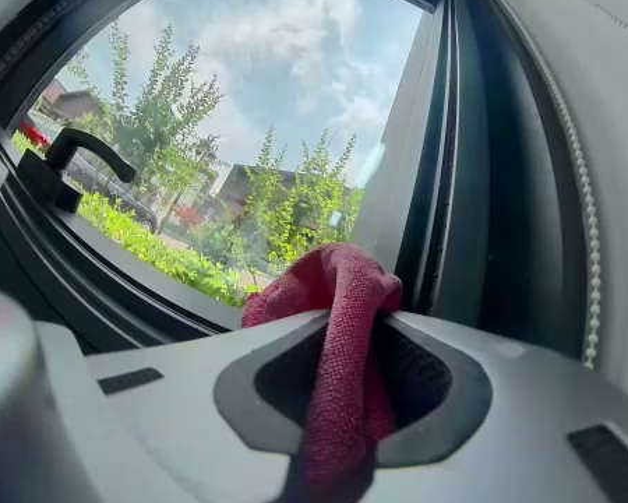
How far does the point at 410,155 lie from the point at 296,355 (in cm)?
17.3

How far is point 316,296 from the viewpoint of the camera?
117 mm

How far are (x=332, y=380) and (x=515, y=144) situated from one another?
17.6 centimetres

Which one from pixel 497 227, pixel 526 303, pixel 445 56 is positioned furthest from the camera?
pixel 445 56

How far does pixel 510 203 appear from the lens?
0.293ft

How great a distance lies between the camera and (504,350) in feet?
0.17

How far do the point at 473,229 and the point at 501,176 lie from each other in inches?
1.85

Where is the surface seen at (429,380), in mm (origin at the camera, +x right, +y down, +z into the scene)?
(41, 52, 70)

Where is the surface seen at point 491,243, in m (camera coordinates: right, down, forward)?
(0.101, 0.000, 0.095)

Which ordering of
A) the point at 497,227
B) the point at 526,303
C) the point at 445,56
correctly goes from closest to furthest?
the point at 526,303, the point at 497,227, the point at 445,56

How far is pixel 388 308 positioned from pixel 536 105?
0.18 meters

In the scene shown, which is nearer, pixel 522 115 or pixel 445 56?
pixel 522 115

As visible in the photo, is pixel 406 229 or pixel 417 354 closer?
pixel 417 354

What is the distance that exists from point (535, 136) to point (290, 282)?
7.15 inches

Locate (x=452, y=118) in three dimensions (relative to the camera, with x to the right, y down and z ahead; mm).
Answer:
(107, -103, 120)

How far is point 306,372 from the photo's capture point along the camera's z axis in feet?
0.28

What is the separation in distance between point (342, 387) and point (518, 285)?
9.8cm

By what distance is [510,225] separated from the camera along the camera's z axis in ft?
0.29

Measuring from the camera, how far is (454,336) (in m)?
0.07

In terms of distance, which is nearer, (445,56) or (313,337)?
(313,337)

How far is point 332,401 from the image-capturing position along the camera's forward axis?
77mm

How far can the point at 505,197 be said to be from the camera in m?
0.09

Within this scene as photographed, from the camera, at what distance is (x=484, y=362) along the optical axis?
5.1cm
